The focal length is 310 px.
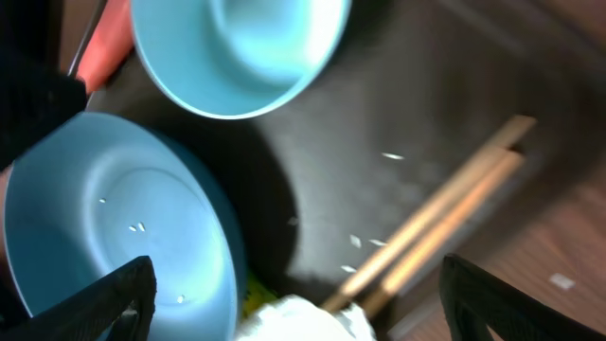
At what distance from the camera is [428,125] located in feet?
0.568

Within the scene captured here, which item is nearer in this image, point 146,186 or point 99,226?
point 146,186

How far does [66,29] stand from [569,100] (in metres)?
0.347

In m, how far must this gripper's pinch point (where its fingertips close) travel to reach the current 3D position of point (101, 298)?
0.052

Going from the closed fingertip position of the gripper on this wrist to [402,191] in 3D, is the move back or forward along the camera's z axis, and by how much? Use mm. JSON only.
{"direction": "forward", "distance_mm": 88}

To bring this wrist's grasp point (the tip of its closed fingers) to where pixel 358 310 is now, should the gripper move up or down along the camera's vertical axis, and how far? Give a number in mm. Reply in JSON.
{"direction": "down", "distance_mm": 48}

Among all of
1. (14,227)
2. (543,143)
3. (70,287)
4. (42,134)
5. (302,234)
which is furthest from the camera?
(70,287)

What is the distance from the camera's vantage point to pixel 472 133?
0.167 meters

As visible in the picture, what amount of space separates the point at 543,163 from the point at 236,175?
0.182 meters

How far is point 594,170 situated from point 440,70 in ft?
0.301

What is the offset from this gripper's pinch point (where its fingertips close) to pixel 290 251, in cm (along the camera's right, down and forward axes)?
(-0.7, 2.2, 11.9)

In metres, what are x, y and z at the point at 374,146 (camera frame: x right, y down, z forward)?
(0.044, -0.013, 0.184)

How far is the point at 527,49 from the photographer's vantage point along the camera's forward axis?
5.99 inches

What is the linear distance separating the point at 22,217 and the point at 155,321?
132 millimetres

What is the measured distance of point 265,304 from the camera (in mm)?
207

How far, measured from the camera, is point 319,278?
0.687ft

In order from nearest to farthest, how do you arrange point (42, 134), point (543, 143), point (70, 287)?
point (42, 134)
point (543, 143)
point (70, 287)

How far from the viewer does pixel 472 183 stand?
16.7 cm

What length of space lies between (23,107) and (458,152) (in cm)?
19.9

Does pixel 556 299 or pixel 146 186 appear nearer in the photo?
pixel 556 299

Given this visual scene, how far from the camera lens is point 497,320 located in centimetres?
7.5

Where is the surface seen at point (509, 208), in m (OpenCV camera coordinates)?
(0.115, 0.022, 0.167)

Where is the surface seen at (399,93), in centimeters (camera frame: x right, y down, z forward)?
(5.7, -4.3, 17.5)

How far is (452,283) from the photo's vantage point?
92 millimetres

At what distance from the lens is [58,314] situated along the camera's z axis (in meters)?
0.064

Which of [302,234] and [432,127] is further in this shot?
[302,234]

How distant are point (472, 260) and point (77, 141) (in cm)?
27.1
